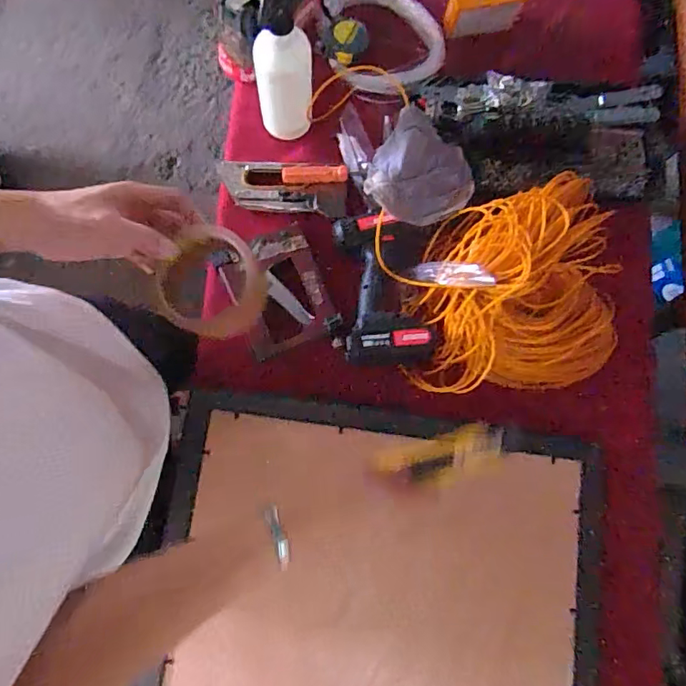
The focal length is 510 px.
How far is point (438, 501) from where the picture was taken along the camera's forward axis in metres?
0.632

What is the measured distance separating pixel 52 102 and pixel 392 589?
68.02 inches

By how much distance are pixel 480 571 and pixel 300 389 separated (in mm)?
302

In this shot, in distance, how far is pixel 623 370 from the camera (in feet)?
2.620

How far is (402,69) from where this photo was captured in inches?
27.66

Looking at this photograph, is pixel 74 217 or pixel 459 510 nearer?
pixel 74 217

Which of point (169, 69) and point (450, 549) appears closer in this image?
point (450, 549)

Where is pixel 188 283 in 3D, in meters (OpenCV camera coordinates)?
(-0.195, -0.075, 0.636)

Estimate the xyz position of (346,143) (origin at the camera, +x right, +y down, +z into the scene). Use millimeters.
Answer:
(4, -275, 698)

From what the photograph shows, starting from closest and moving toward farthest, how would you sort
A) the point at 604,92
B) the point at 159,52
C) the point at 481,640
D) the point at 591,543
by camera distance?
the point at 481,640, the point at 604,92, the point at 591,543, the point at 159,52

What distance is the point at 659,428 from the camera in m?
0.773

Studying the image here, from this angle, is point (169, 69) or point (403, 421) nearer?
point (403, 421)

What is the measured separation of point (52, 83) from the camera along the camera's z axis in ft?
5.145

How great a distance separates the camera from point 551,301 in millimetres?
625

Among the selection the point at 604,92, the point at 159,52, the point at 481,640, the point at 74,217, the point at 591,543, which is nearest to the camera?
the point at 74,217

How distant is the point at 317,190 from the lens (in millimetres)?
684

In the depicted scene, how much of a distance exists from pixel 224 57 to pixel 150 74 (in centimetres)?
107.7

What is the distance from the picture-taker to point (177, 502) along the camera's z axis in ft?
2.016

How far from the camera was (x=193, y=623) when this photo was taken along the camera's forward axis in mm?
596

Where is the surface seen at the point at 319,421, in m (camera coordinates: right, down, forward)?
(-0.030, 0.098, 0.642)

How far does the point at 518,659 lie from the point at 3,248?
67.7 cm

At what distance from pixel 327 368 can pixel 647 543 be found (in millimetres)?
549

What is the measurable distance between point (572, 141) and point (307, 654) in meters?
0.739
